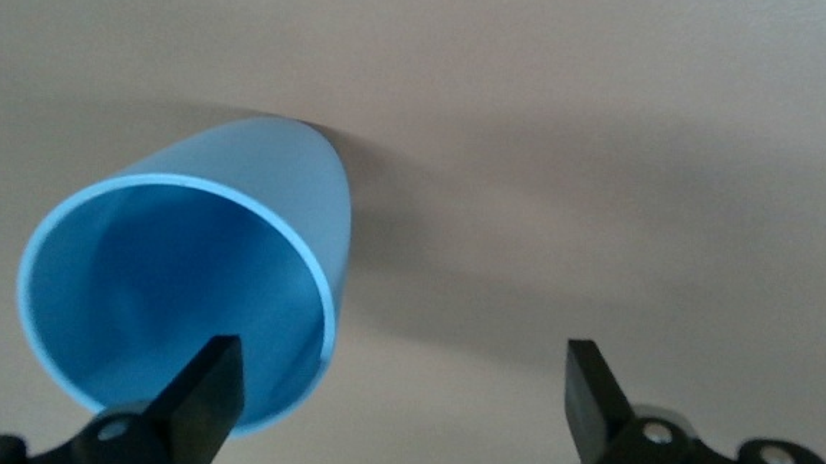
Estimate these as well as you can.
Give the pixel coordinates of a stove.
No stove in view, so I can't say.
